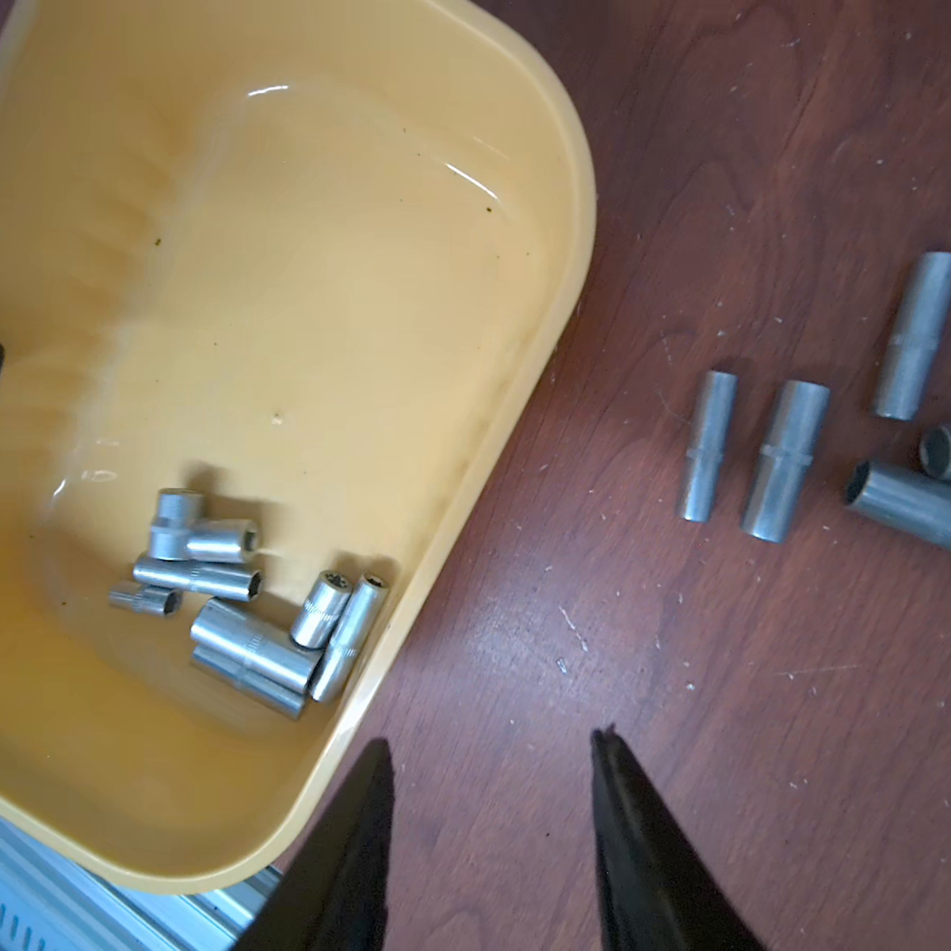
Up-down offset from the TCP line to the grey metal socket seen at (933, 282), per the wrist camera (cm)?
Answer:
6.4 up
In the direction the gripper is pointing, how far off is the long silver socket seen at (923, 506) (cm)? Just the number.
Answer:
7.1
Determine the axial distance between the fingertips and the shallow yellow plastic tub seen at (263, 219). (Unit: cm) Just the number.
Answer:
17.1
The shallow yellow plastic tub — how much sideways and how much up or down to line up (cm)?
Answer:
9.9 to the left, 7.6 up
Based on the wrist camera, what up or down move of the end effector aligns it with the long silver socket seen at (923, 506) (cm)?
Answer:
1.1 up
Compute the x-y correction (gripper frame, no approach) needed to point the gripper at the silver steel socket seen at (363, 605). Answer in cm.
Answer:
5.6 to the left, 5.0 down
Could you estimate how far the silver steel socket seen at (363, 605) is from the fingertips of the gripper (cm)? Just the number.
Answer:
12.7
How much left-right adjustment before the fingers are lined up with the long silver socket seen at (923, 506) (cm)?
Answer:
11.9 to the right
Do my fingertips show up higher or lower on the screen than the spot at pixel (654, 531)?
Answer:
lower
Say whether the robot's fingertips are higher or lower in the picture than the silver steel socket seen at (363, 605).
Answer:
lower
